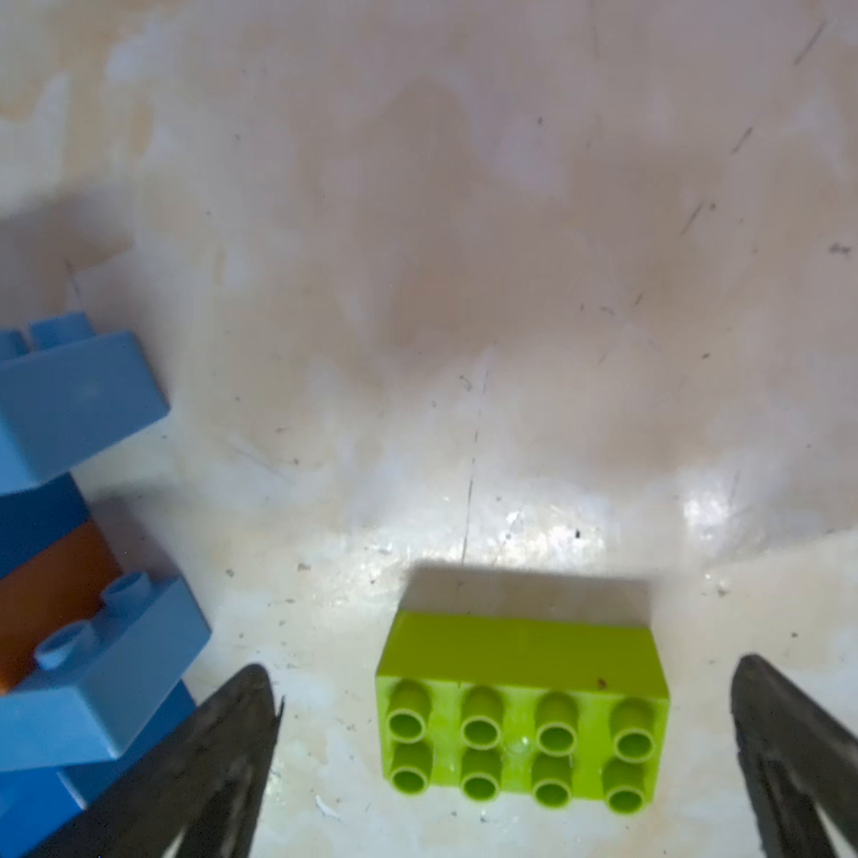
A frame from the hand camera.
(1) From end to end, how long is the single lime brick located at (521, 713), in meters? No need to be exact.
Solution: I'd guess 0.06 m.
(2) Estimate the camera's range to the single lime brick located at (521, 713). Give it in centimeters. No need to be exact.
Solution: Maybe 11 cm.
